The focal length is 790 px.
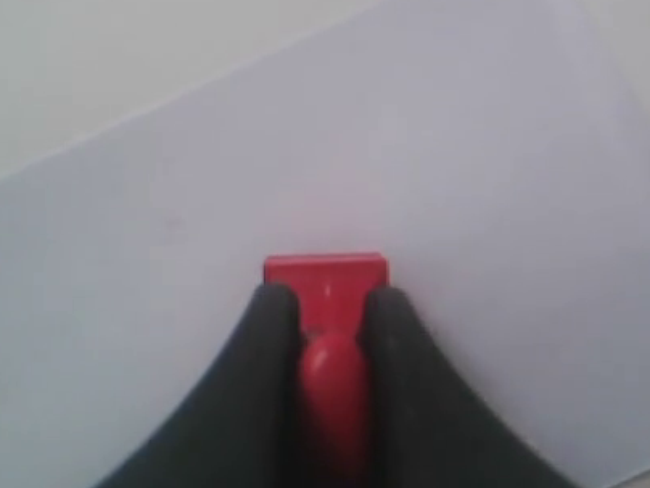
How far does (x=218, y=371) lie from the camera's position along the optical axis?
10.2cm

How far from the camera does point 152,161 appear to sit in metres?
0.148

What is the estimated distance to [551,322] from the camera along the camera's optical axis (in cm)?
14.8

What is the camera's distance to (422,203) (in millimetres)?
148

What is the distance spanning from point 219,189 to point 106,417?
46 millimetres

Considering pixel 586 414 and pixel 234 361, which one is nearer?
pixel 234 361

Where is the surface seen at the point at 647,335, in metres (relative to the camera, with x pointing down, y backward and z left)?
(0.017, -0.148, -0.059)

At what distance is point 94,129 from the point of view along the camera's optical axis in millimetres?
148

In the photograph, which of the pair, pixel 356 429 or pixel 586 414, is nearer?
pixel 356 429

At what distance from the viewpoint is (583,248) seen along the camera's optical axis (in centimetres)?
14.8

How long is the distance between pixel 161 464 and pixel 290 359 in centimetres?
3.2

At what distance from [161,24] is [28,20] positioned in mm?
25

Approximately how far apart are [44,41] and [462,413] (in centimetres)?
10.6

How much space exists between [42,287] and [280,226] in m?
0.045

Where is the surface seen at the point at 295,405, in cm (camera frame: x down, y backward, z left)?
(2.1, -10.6, 0.4)

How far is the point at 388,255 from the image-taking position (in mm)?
148

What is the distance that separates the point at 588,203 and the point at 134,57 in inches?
3.51

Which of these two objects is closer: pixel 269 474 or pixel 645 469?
pixel 269 474

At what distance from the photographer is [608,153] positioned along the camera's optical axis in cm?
14.7

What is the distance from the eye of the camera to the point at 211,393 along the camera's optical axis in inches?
3.77

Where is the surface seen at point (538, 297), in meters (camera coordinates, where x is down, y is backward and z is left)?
(0.010, -0.148, -0.039)
